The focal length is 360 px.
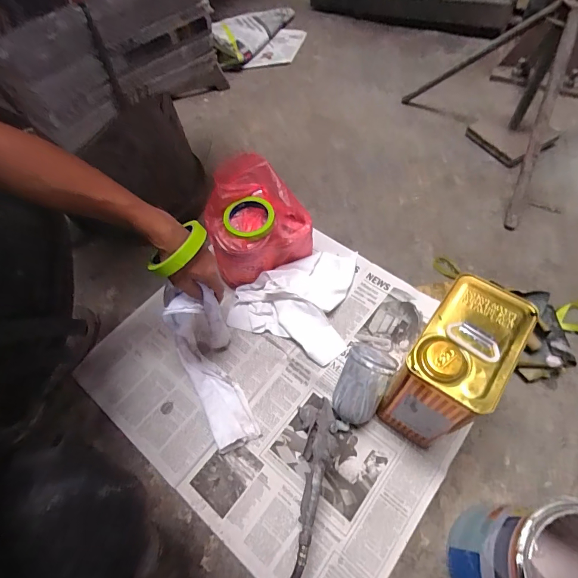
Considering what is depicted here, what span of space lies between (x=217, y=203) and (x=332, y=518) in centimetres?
58.3

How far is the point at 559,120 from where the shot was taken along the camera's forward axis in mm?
1138

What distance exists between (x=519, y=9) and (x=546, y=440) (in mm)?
1414

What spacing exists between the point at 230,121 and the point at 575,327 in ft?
3.369

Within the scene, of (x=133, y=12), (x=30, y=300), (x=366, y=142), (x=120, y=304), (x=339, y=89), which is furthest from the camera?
(x=339, y=89)

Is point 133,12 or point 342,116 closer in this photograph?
point 133,12

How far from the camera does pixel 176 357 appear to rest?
70.2 centimetres

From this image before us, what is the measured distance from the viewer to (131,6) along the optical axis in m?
0.504

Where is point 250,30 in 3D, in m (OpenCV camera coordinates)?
(-0.145, -0.974, 1.356)

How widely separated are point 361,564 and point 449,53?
5.040ft

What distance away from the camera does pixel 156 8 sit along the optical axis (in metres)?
0.520

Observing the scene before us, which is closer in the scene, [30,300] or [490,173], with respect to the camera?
[30,300]

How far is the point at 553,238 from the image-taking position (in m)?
0.834

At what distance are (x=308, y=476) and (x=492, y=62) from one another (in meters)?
1.306

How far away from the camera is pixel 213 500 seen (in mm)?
575

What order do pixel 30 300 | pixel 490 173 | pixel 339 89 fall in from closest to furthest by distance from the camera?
pixel 30 300, pixel 490 173, pixel 339 89

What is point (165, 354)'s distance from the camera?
709 mm

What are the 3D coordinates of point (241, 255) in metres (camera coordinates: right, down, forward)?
(-0.091, -0.064, 0.682)

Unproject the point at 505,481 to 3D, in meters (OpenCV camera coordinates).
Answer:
(0.346, 0.307, 0.574)

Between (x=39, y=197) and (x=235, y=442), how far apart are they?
454 mm

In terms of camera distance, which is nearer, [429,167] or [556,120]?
[429,167]

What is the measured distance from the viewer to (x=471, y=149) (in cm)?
99.4

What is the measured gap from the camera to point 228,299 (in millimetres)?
780
